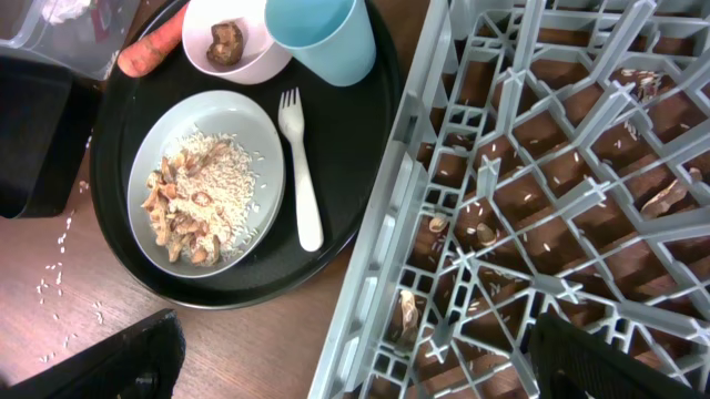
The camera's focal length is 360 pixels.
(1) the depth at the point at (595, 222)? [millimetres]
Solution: The camera is 256 mm from the point at (595, 222).
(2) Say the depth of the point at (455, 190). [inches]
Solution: The depth is 10.9 in.
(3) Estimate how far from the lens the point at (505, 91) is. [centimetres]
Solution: It's about 21.4 cm away.
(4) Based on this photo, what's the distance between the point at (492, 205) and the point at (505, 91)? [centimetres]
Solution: approx 9.4 cm
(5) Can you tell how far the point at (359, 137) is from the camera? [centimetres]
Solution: About 32.5 cm from the camera.
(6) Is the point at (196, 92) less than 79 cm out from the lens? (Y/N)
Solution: Y
